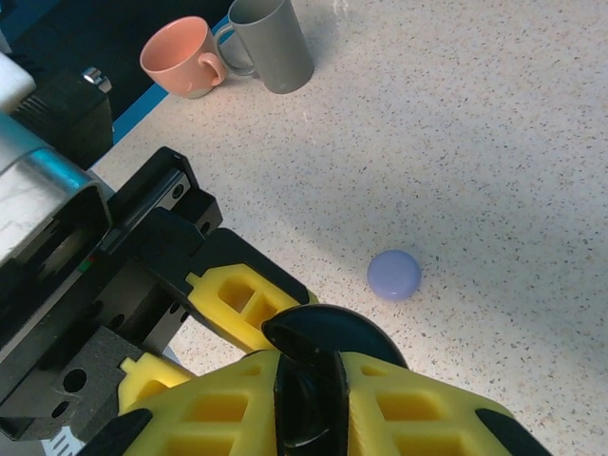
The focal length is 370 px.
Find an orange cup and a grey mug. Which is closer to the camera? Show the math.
Orange cup: pixel (163, 61), depth: about 59.0 cm
Grey mug: pixel (264, 24), depth: about 43.7 cm
Depths: 43.7 < 59.0
Closer: grey mug
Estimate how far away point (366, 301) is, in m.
0.360
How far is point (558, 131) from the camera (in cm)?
37.4
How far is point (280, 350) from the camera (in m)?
0.108
